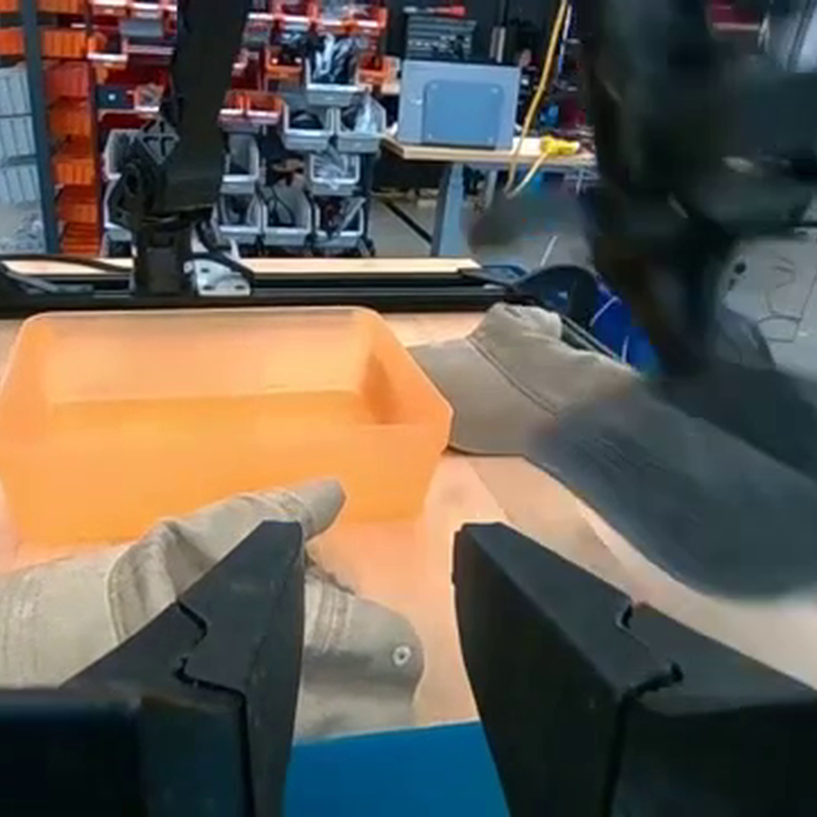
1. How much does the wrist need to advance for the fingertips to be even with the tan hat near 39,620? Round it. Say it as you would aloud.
Fifteen centimetres.
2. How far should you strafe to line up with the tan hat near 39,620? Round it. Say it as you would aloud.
Left by twelve centimetres.
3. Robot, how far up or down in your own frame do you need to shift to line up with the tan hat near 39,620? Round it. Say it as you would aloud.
Down by twelve centimetres.
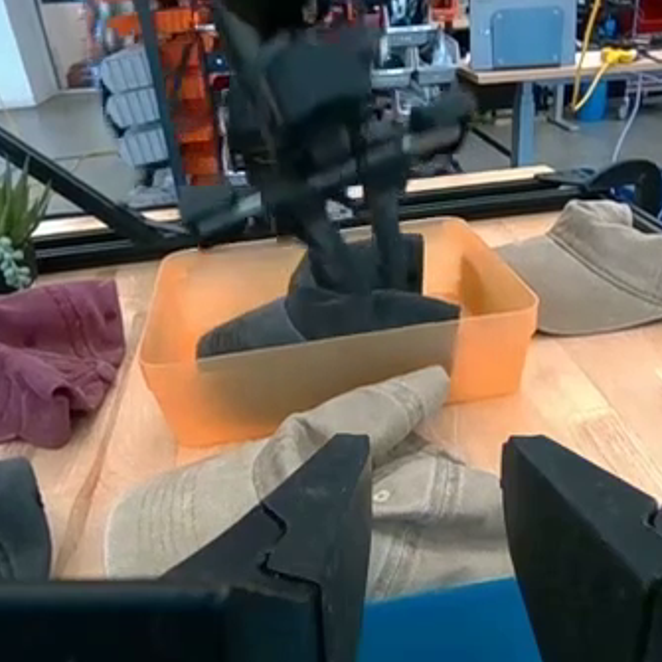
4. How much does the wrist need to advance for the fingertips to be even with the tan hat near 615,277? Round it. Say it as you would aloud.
Forty centimetres.
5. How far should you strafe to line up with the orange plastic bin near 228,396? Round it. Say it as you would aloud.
Left by ten centimetres.
